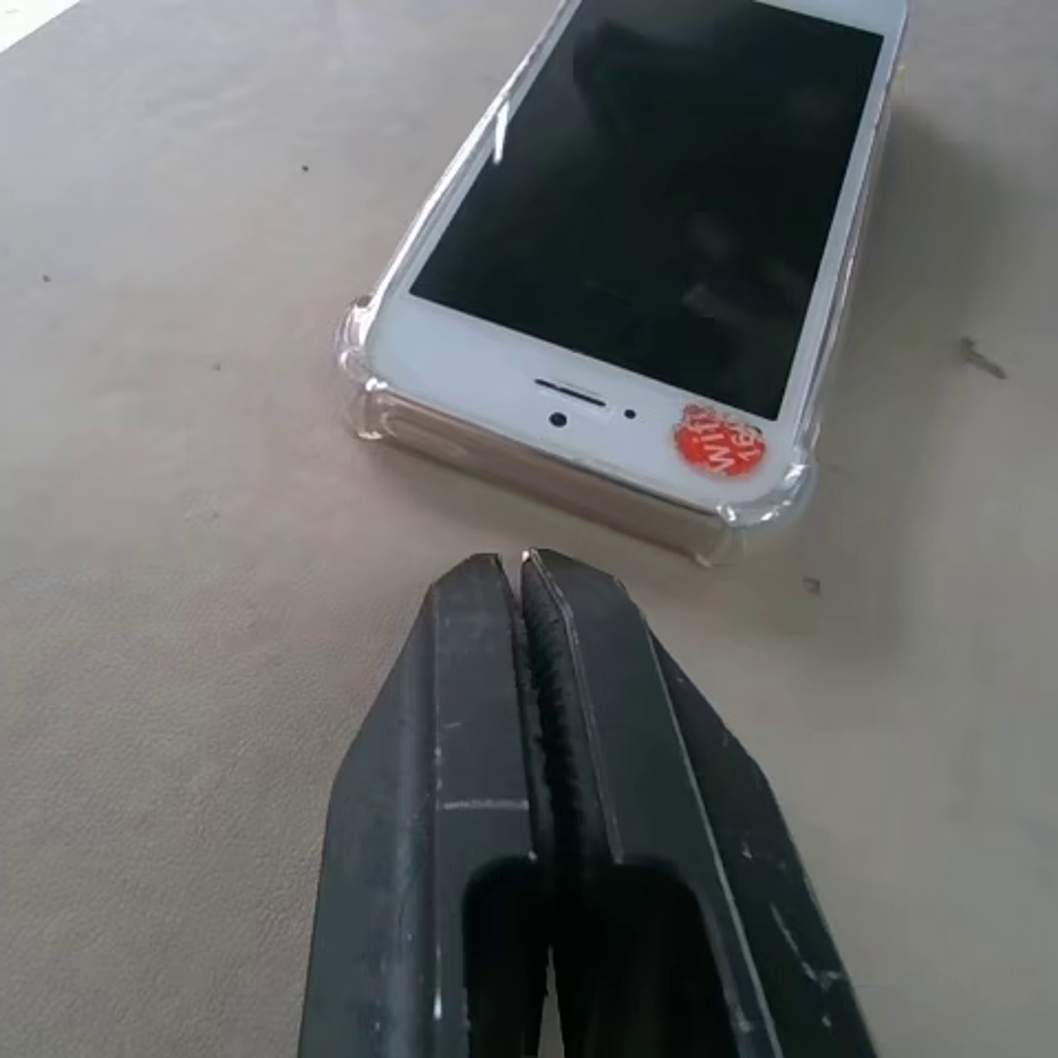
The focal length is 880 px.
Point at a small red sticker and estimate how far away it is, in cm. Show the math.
Position in the image: (719, 446)
Edge pixels: (675, 426), (758, 462)
Span in pixels = √((758 − 675)² + (462 − 426)²) = 90 px
Actual span ≈ 1.1 cm
Distance from the camera = focal length × actual span / span in pixels = 880 × 1.1 / 90 = 10.8 cm
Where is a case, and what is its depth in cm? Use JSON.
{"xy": [719, 534], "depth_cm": 10.5}
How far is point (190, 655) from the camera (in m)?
0.10
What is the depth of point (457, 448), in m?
0.11
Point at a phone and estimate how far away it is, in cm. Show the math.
Position in the image: (600, 318)
Edge pixels: (427, 203), (848, 290)
Span in pixels = √((848 − 427)² + (290 − 203)²) = 430 px
Actual span ≈ 6.1 cm
Distance from the camera = focal length × actual span / span in pixels = 880 × 6.1 / 430 = 12.5 cm
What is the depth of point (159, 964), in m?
0.08
